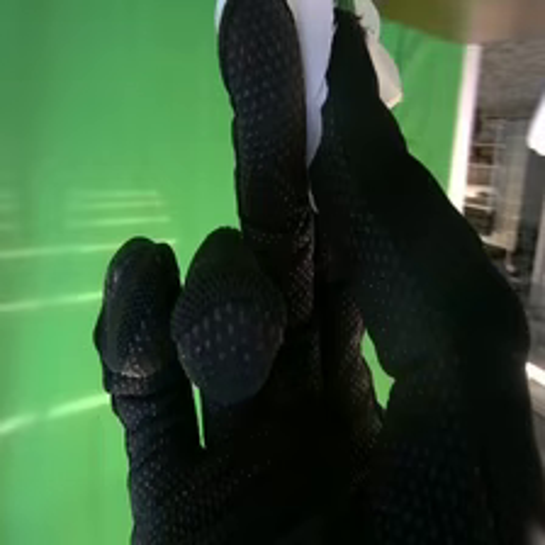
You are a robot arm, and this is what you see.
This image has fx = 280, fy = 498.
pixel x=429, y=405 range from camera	2 inches
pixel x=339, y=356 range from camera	4 inches
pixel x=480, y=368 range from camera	2 inches
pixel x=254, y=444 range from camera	3 inches
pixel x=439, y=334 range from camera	2 inches
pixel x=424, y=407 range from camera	2 inches
